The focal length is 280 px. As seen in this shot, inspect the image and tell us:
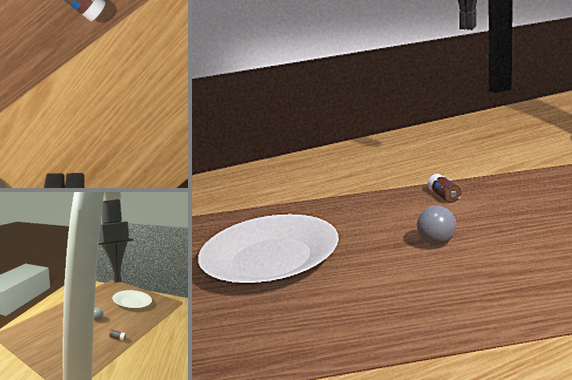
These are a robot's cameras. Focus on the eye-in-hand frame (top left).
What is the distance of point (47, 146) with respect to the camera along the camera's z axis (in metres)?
0.414

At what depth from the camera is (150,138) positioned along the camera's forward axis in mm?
427

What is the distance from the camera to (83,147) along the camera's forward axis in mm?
422

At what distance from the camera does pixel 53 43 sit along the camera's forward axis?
33.4 cm

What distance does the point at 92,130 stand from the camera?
407mm

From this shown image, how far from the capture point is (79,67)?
0.355 metres

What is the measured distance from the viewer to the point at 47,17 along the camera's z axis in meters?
0.318

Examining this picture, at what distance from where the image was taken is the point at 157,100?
394mm
